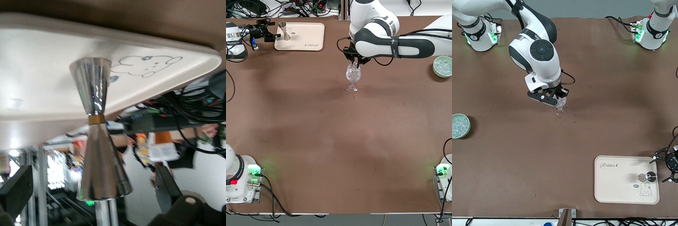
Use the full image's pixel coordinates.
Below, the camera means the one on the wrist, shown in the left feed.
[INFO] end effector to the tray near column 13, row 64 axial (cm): 1.8
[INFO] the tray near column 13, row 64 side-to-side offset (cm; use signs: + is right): -6.8
